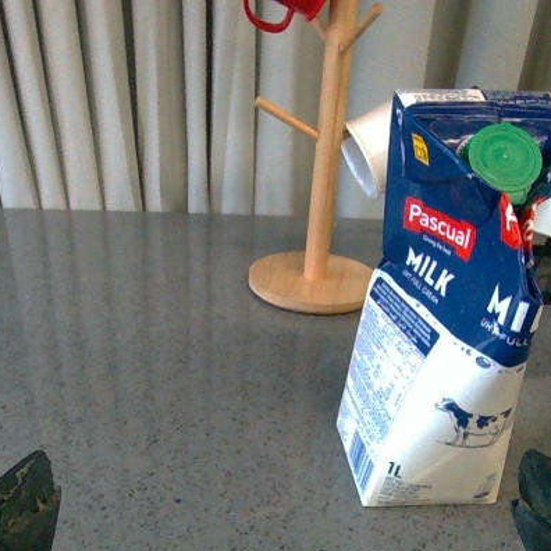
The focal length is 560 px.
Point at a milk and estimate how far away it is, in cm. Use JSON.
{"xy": [452, 301], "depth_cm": 24.1}
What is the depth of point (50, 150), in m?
0.704
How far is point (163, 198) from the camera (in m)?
0.739
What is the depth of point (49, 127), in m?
0.690
